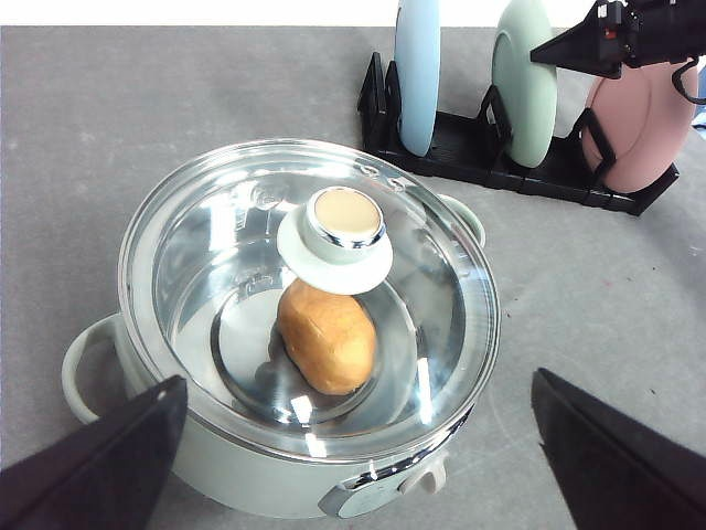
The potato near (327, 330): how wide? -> Somewhere near 8.7 cm.
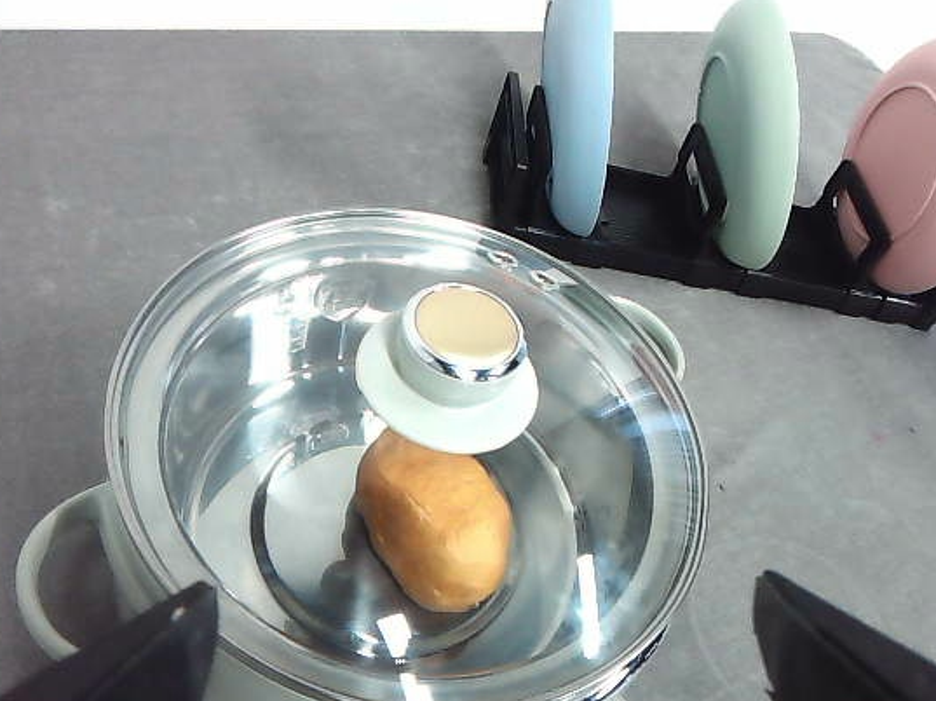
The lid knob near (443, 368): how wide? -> Somewhere near 6.0 cm.
